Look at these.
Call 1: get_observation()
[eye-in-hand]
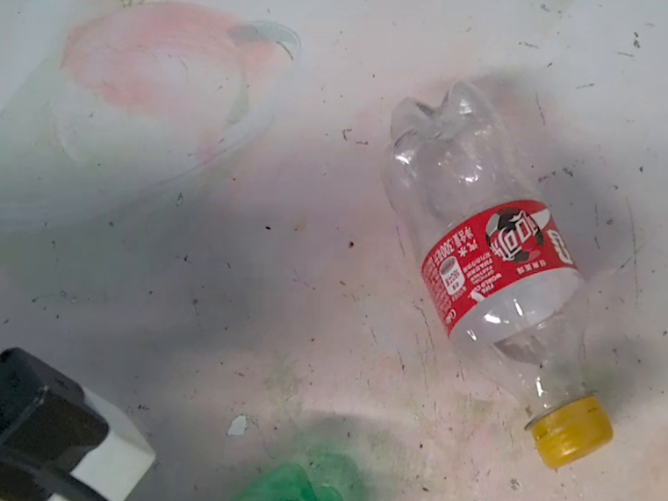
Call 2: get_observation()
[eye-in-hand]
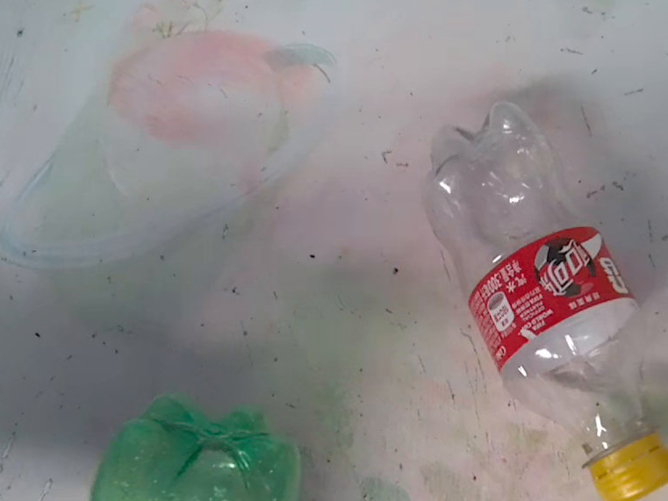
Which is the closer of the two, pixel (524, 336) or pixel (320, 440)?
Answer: Pixel (524, 336).
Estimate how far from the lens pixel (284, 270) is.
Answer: 35 cm.
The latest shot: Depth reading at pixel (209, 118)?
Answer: 41 cm.
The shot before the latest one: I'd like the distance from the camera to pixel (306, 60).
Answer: 38 cm.
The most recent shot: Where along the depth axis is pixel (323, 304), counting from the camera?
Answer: 33 cm.
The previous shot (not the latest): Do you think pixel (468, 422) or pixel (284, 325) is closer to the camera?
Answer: Pixel (468, 422).
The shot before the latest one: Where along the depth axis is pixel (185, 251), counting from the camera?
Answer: 37 cm.
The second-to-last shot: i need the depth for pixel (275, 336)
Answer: 33 cm.
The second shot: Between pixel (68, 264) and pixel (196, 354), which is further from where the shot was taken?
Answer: Pixel (68, 264).
